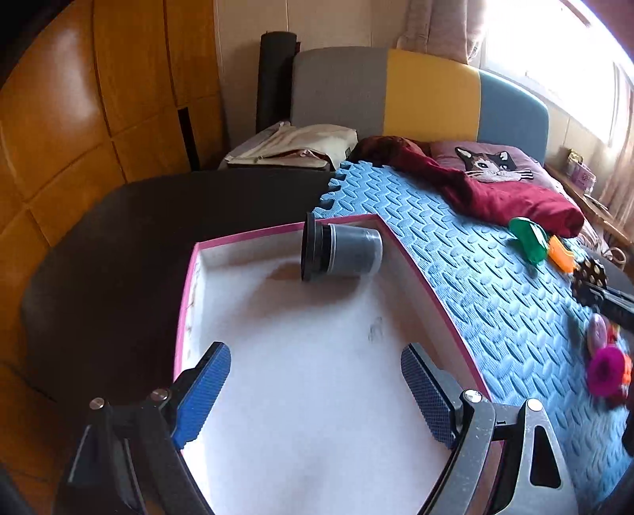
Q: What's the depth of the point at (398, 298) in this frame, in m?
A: 0.203 m
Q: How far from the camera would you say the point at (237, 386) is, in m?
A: 0.154 m
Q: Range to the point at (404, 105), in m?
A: 0.696 m
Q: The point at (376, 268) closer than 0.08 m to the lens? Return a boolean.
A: false
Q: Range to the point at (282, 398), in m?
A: 0.149 m
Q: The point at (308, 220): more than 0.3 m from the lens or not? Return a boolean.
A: false
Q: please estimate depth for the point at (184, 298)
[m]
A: 0.171 m
